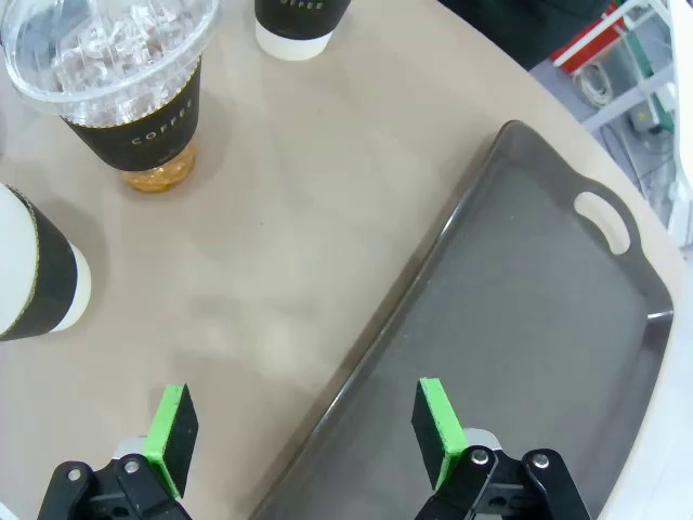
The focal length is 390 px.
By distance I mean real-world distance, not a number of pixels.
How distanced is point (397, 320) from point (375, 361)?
0.097 ft

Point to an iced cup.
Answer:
(130, 98)

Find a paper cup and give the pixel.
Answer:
(33, 270)

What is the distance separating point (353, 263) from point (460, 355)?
0.306 feet

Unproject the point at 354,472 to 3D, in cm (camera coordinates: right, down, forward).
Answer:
(1.0, 12.8, 23.0)

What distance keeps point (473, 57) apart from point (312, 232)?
20.4 centimetres

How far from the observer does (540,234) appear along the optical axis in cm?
26.0

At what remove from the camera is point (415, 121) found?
27.7cm

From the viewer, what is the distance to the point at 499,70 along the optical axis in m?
0.285

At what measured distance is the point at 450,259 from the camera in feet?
0.839

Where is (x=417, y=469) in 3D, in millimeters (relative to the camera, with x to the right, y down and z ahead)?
(51, 128, 231)

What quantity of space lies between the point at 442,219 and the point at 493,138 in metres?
0.081

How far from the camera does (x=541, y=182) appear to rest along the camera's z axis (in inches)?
10.50

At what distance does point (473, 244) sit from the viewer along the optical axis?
0.258 meters

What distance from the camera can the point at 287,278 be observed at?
26.0 centimetres

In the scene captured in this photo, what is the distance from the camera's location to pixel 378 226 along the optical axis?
0.265m
